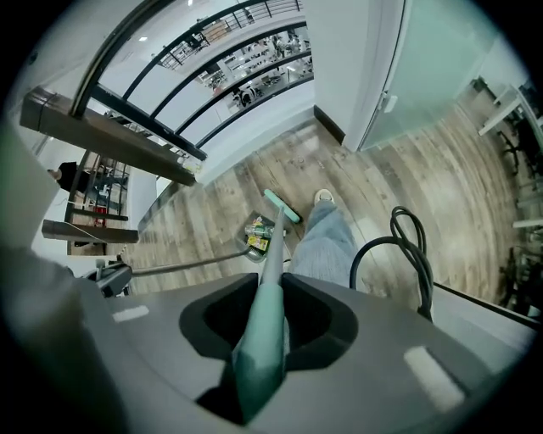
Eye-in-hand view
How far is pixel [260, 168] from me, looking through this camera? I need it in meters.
Around 0.813 meters.
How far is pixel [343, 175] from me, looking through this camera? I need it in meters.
Around 0.656 meters.
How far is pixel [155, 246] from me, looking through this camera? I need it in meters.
Around 1.089 meters.
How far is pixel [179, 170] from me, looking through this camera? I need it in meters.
Around 0.777 meters.
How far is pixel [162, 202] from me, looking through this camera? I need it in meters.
Around 1.124 meters.
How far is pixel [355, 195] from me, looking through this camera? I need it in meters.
Around 0.625 meters.
